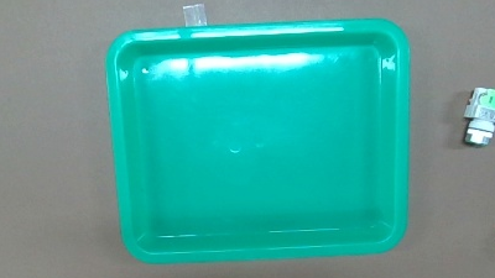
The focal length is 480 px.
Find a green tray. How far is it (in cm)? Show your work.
Pixel: (261, 134)
Endpoints: (113, 147), (408, 135)
Size in the image = sqrt((408 - 113)^2 + (147 - 135)^2) = 295 px
Real size ≈ 33.3 cm
Distance from the camera = focal length * real size / size in the image = 480 * 33.3 / 295 = 54.2 cm
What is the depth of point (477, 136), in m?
0.558
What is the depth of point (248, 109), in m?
0.569
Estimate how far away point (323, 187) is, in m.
0.588
